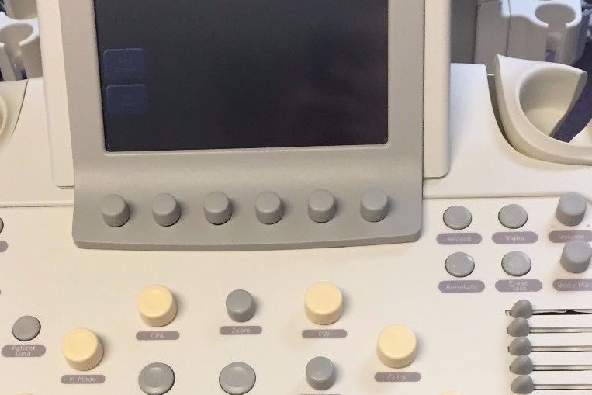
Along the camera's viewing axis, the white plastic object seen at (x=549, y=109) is 1009 mm out.
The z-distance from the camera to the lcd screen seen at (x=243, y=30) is 886 mm.
